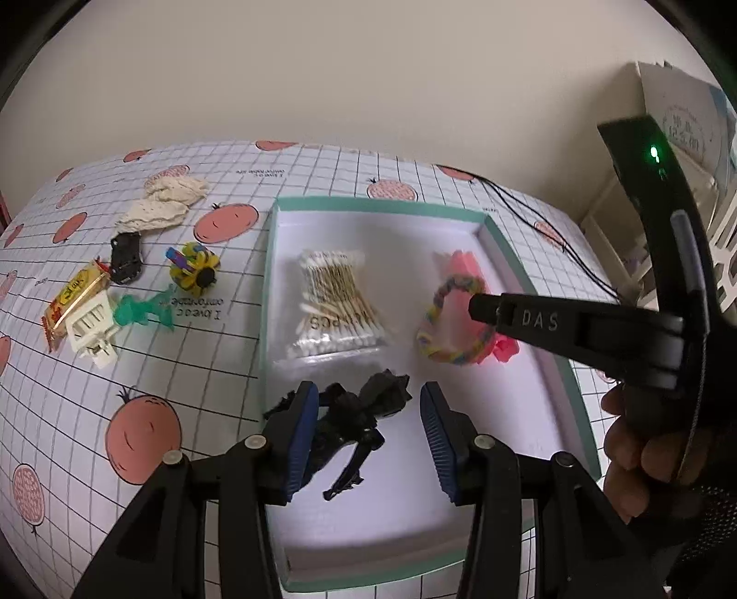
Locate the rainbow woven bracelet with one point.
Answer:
(431, 343)

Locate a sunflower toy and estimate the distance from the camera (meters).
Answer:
(194,270), 0.176 meters

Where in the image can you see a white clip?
[92,330]

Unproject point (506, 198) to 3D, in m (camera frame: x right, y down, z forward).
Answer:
(0.225, -0.191, 0.388)

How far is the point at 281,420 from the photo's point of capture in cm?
8.5

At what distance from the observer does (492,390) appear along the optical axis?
0.643ft

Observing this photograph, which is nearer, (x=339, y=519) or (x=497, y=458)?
(x=497, y=458)

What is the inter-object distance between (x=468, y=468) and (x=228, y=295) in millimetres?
205

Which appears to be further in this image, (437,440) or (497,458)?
(437,440)

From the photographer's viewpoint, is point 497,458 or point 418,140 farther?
point 418,140

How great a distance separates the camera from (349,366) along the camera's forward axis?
0.622 feet

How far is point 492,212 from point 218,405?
0.390 metres

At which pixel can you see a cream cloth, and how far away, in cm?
(161, 205), 20.0 cm

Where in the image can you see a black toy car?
(125, 251)

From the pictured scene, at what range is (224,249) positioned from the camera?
0.232 meters

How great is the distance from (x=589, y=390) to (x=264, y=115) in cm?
57.1

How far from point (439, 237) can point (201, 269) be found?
9.07 inches

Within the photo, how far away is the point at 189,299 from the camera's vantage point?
197 millimetres

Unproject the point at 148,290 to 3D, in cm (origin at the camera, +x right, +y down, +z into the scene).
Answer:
(-19.2, -2.3, 19.3)

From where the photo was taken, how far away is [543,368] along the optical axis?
0.215 metres

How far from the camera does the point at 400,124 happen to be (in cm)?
38.2

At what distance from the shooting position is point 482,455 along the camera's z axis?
0.070 meters

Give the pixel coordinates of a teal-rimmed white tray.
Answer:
(272, 277)
